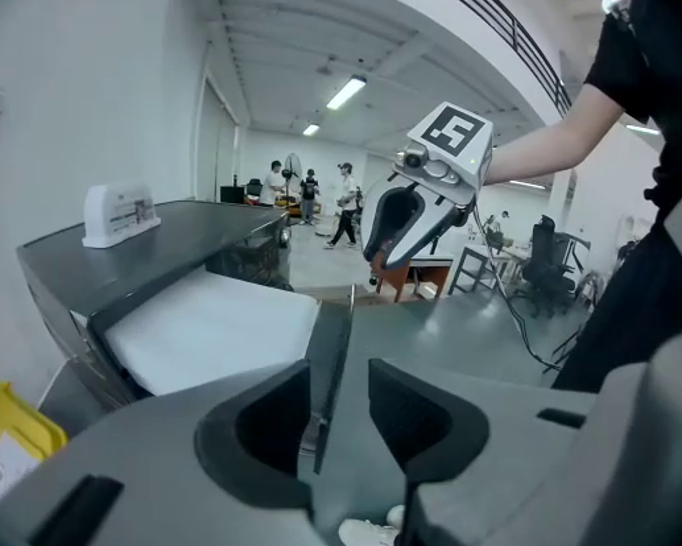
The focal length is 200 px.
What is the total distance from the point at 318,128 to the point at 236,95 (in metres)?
2.24

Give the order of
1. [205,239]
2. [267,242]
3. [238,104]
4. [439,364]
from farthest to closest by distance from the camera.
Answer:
[238,104], [439,364], [267,242], [205,239]

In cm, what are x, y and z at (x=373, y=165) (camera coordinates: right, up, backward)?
(98.8, 317.7, -537.4)

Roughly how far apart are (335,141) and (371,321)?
5133 millimetres

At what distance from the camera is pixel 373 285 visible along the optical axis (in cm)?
237.8

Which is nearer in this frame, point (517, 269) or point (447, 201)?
point (447, 201)

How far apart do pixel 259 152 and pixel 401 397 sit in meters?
5.90

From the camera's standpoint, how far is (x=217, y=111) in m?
2.29

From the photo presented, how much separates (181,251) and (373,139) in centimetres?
589.0

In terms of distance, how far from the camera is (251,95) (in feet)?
8.93

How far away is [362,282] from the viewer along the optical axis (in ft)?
7.89

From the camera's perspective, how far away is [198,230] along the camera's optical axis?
12.95 inches

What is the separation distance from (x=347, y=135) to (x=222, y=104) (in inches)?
128.20

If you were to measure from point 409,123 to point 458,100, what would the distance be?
144.4 cm

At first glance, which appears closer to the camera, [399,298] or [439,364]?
[439,364]

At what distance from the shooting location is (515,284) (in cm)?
294.0

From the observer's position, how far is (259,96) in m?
2.80

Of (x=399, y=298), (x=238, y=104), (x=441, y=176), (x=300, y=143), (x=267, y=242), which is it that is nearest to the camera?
(x=441, y=176)

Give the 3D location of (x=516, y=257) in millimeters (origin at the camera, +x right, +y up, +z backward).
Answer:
(2980, 229, -2742)

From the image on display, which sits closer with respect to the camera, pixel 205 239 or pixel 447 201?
pixel 447 201

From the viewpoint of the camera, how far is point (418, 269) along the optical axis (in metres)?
2.02

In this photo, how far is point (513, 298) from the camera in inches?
97.80

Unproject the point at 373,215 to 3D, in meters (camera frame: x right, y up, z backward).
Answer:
(0.037, 0.065, -0.216)
